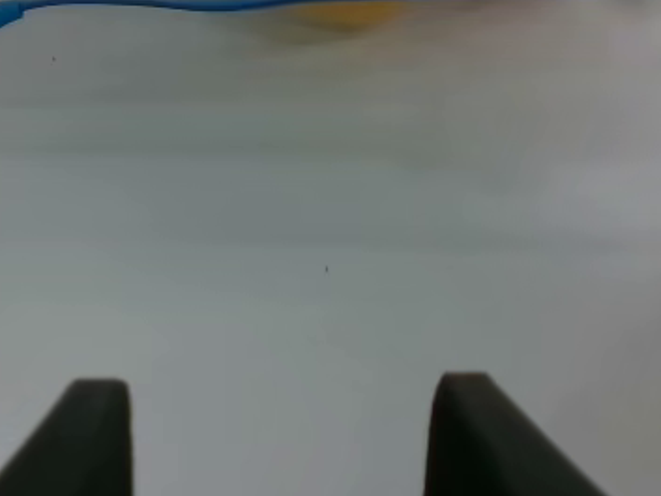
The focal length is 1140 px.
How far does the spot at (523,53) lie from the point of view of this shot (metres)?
0.455 m

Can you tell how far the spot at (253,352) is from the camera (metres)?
0.360 m

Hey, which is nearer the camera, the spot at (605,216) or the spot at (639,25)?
The spot at (605,216)

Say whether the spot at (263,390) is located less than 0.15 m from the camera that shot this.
No

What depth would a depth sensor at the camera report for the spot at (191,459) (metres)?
0.336 m

